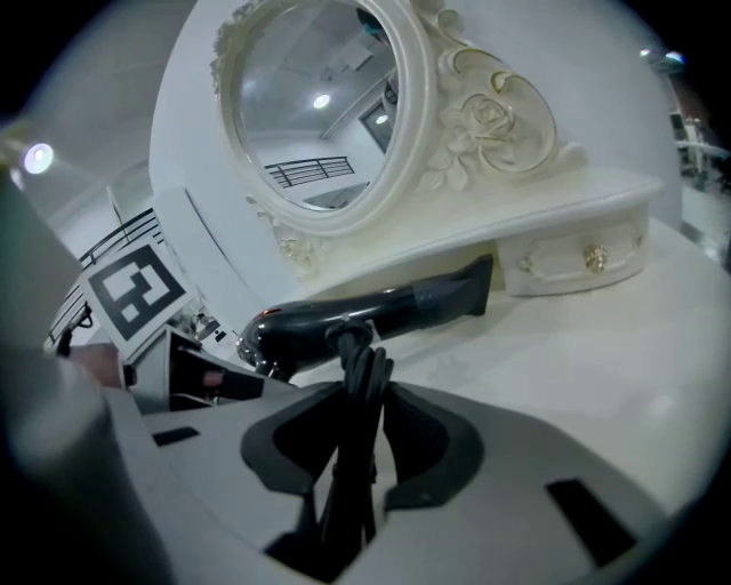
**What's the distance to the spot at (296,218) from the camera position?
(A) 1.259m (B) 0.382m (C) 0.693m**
B

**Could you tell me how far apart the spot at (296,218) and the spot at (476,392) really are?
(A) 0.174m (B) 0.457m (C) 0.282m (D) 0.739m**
B

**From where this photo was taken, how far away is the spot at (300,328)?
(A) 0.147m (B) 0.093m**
A

